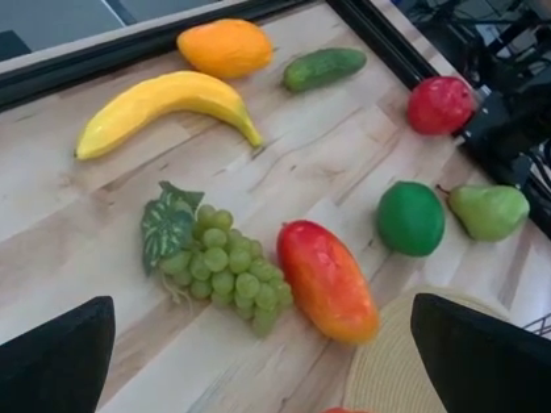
The orange fruit lies ahead of the gripper tips, along the gripper axis, by 0.39 metres.
The yellow banana lies ahead of the gripper tips, along the gripper axis, by 0.32 metres.
The arm's lateral step to align the jaws with the orange fruit is 0.01 metres left.
